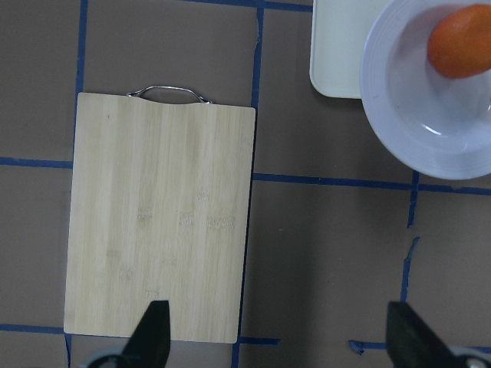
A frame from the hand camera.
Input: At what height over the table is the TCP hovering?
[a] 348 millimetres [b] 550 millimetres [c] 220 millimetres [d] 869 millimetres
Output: [a]
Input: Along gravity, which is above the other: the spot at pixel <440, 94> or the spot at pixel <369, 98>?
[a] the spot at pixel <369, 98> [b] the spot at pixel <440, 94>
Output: [a]
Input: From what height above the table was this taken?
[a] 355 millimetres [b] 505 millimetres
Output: [b]
